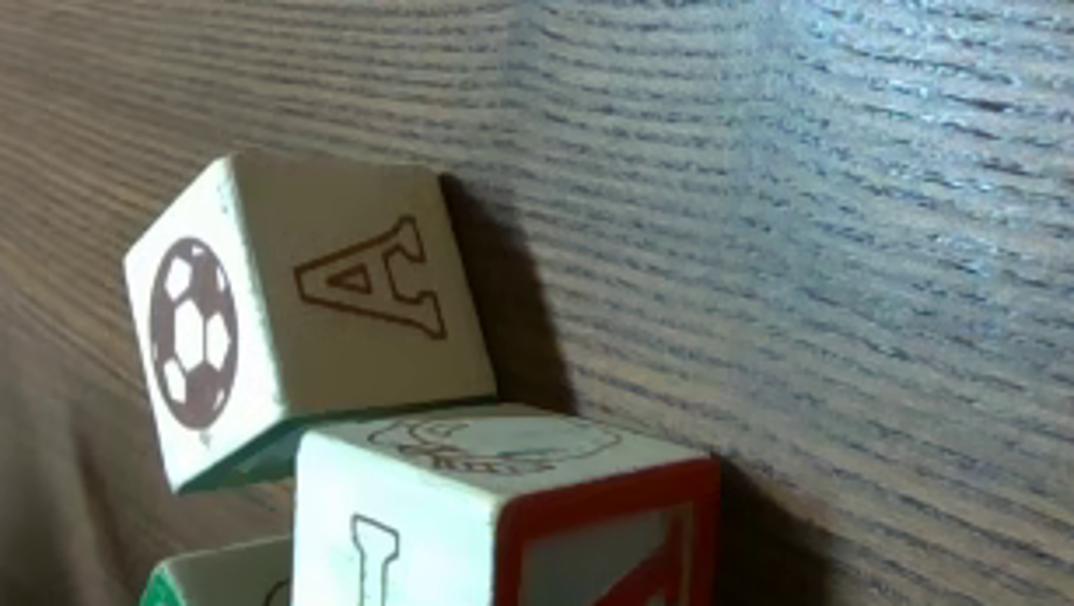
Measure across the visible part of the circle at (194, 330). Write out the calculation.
Actual size ≈ 2.1 cm
Edges: (194, 239), (194, 429)
Size in pixels = 429 - 239 = 190 px
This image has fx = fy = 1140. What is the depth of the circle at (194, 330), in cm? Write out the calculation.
Depth = focal length · actual size / size in pixels = 1140 · 2.1 / 190 = 12.6 cm
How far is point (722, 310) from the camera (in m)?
0.112
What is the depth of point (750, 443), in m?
0.110
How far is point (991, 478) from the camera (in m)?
0.093
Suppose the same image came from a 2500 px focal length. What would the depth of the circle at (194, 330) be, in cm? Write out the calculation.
Depth = focal length · actual size / size in pixels = 2500 · 2.1 / 190 = 27.6 cm
